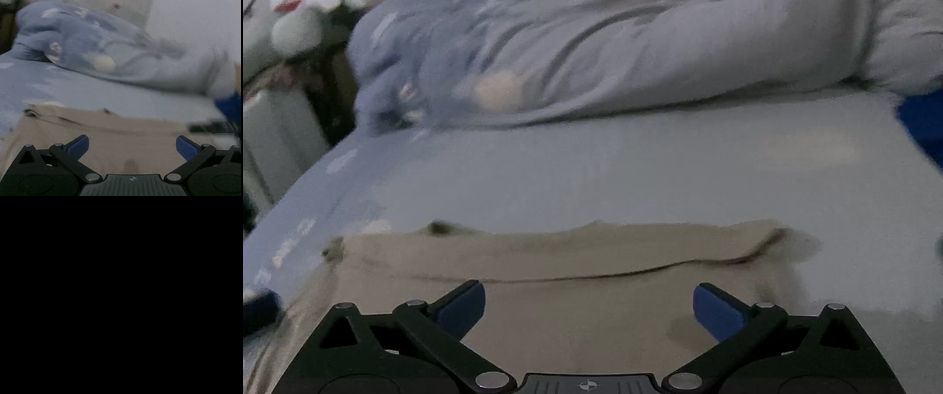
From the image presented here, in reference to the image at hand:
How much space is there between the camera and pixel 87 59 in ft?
1.703

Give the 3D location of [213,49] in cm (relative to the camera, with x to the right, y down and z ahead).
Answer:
(56.8, -31.4, 67.7)

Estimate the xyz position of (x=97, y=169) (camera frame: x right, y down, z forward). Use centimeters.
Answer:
(-3.9, 11.2, 19.5)

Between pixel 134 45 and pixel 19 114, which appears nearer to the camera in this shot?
pixel 19 114

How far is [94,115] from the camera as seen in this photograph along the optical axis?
1.047 ft

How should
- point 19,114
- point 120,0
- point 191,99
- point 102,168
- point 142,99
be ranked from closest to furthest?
point 102,168 < point 19,114 < point 142,99 < point 191,99 < point 120,0

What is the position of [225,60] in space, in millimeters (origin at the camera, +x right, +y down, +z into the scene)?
(692, -263, 695)

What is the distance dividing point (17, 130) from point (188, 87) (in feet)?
2.431

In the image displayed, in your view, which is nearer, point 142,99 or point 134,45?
point 142,99

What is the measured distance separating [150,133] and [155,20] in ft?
3.387

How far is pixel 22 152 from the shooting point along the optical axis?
7.2cm

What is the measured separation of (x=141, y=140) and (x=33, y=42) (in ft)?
1.973

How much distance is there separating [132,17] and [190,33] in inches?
21.65

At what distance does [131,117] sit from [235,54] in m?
1.458

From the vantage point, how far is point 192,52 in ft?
2.233

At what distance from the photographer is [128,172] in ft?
0.665

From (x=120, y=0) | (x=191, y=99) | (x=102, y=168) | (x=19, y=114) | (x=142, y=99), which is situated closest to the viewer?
(x=102, y=168)

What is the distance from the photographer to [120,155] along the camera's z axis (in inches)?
9.19

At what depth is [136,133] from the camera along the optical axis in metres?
0.300

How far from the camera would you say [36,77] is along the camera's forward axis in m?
0.417

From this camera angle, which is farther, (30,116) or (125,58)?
(125,58)

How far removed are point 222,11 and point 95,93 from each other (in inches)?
59.00

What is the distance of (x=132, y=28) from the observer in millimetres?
716
